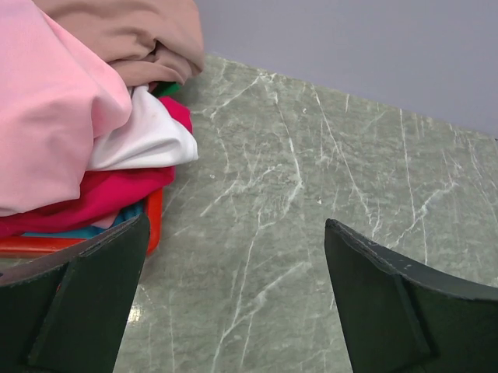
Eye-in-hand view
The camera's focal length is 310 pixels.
Q: Give the depth of the pink cloth located at column 63, row 99 relative to the camera. (in centimeters) No need to be exact. Say it as you would aloud.
A: twenty-two centimetres
Q: Left or right: where is the pink cloth located at column 63, row 99 relative to the jaws?
A: left
